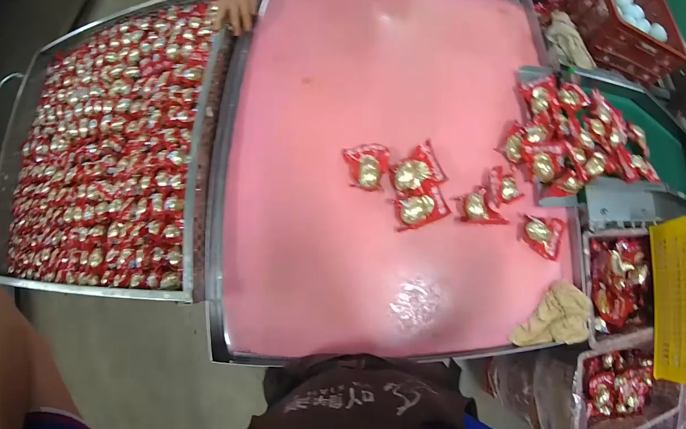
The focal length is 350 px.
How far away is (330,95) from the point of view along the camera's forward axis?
2.543ft

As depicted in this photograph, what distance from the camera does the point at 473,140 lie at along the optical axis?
0.735m

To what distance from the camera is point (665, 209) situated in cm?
67.3

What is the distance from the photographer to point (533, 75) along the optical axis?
27.22 inches

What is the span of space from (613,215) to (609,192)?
0.059 metres

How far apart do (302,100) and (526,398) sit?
3.571 ft

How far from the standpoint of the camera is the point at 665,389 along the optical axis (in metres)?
0.618

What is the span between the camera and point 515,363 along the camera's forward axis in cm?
96.8

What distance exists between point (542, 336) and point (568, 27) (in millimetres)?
784

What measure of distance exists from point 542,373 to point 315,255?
70.4 centimetres

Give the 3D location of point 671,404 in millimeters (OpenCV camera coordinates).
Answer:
(1014, 645, 596)

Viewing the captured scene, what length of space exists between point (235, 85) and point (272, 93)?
101mm

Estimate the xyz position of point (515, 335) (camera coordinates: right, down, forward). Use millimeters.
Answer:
(354, 261, 630)

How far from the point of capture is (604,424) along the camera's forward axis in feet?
2.050

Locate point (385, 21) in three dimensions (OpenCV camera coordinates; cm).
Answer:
(8.7, -51.5, 81.3)

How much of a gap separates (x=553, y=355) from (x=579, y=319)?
0.213 m

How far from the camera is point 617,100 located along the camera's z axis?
29.44 inches

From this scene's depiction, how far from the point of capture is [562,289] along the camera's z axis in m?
0.613
